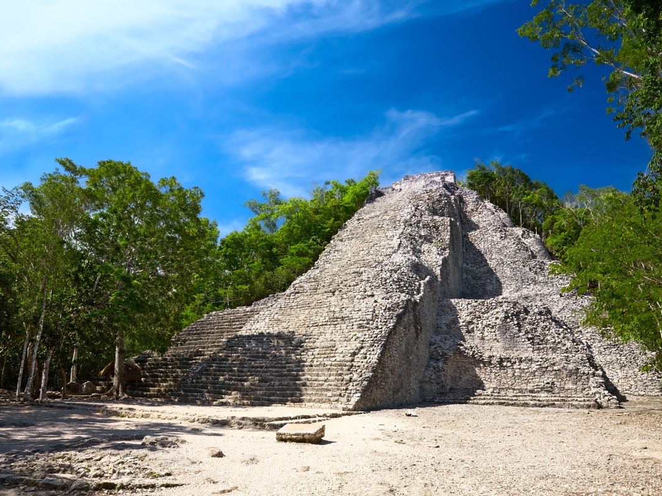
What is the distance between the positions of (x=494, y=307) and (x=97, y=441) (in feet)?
43.1

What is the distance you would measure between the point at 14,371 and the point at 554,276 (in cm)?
2419

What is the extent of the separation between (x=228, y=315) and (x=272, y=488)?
14.5 metres

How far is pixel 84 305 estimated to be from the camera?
44.6 ft

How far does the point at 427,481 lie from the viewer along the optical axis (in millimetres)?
4749

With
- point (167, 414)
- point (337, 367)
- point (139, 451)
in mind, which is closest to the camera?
point (139, 451)

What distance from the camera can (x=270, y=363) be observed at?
13.4 meters

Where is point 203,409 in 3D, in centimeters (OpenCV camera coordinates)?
(-312, 397, 1088)

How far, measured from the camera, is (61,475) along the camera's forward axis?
15.4ft

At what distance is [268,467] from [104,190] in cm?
1342

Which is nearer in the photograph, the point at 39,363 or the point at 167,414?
the point at 167,414

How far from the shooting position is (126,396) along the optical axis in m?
14.3

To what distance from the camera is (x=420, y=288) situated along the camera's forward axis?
15.8m

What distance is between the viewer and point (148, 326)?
1429cm

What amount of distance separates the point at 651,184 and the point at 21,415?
42.9 ft

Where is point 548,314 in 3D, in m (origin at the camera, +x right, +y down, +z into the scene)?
(7.79, 2.36, 15.63)

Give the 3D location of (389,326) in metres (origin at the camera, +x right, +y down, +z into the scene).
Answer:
(1.74, 2.32, 12.98)

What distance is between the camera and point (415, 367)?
13.6m

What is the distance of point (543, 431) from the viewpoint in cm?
811

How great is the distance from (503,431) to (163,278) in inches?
464

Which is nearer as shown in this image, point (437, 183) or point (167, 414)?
point (167, 414)

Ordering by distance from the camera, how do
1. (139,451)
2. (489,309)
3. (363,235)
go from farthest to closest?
(363,235), (489,309), (139,451)

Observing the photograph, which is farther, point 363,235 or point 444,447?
point 363,235
